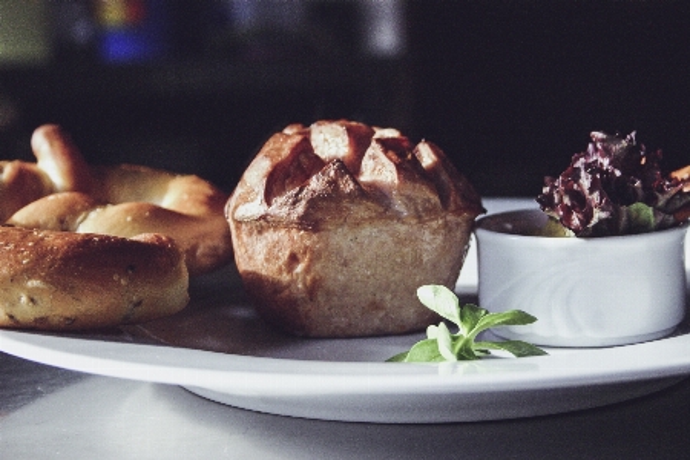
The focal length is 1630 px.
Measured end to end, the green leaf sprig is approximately 5.0 centimeters.
